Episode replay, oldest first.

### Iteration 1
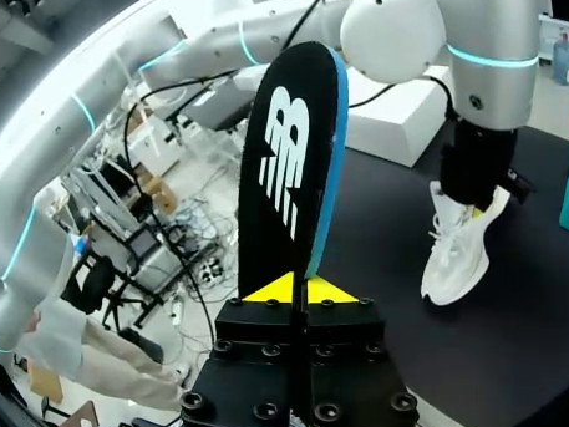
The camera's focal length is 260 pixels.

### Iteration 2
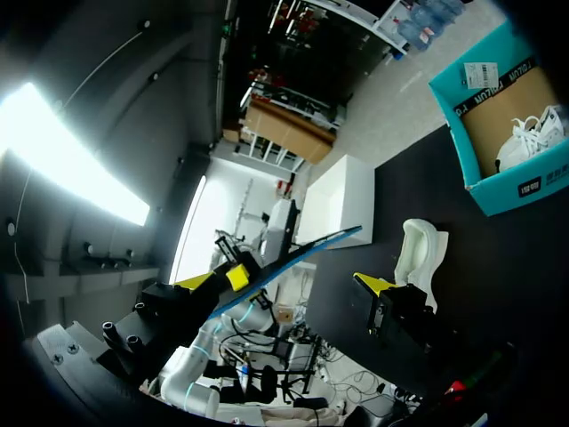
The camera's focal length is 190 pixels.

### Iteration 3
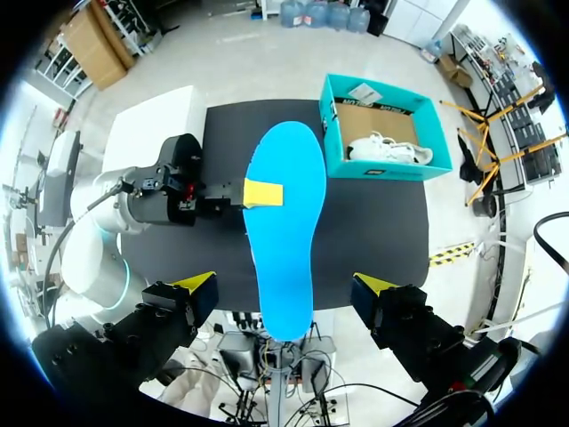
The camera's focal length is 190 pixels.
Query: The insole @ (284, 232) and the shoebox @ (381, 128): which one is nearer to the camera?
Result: Going with the insole.
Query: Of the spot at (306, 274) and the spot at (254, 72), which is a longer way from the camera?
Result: The spot at (254, 72) is deeper.
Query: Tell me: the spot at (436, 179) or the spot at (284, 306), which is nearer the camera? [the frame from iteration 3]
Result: the spot at (284, 306)
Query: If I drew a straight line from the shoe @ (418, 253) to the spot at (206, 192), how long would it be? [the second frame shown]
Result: I get 5.32 m.
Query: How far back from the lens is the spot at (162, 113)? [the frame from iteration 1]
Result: I'd estimate 2.86 m.
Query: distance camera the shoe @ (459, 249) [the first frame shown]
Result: It's about 0.35 m away.
